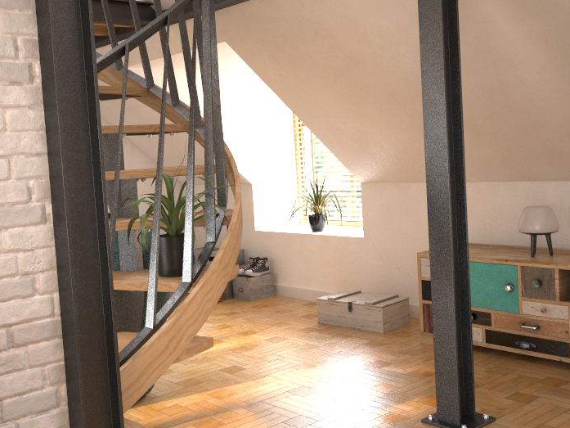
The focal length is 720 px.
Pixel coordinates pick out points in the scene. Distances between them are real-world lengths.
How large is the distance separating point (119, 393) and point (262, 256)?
493 cm

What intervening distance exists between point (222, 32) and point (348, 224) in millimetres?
2698

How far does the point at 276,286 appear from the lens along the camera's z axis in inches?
278

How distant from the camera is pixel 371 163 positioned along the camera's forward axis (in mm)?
5746

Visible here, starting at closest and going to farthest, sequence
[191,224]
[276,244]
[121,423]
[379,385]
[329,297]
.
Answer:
1. [121,423]
2. [191,224]
3. [379,385]
4. [329,297]
5. [276,244]

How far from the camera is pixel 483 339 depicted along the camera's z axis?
4681mm

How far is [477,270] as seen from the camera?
4.66 metres

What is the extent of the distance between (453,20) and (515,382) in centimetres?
206

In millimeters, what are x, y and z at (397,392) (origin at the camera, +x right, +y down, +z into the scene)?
(628, 1000, 4091)

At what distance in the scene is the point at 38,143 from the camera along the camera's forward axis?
2.19 m

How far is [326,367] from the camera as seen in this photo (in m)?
4.62

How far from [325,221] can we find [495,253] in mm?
2252

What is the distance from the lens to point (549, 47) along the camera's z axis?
3.79 m

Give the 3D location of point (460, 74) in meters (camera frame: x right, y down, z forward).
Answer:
(0.83, -0.67, 3.46)

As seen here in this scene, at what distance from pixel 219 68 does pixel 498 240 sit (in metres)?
3.03

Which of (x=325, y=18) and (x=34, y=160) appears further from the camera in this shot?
(x=325, y=18)

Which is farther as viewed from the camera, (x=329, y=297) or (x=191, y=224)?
(x=329, y=297)

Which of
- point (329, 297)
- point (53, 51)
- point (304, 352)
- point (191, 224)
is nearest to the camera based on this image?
point (53, 51)

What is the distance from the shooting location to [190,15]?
16.1 ft

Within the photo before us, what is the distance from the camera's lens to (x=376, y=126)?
5.24 meters

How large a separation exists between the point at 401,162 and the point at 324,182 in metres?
1.44

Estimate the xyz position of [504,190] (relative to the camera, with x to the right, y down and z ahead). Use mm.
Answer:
(1545, -168, 5124)
